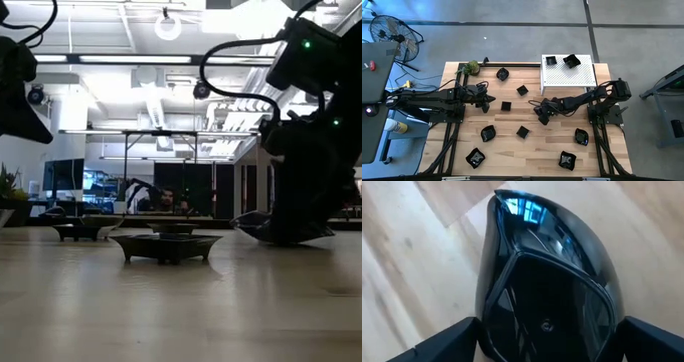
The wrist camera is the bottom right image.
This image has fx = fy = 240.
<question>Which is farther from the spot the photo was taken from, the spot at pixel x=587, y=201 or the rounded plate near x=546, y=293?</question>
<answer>The spot at pixel x=587, y=201</answer>
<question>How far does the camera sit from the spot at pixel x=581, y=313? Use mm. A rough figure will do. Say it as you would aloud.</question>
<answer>Eighty-seven millimetres</answer>
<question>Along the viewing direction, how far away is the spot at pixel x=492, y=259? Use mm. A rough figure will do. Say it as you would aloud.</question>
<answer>Ninety-six millimetres</answer>
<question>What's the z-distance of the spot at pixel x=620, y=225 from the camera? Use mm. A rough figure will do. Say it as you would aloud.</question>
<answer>One hundred sixteen millimetres</answer>
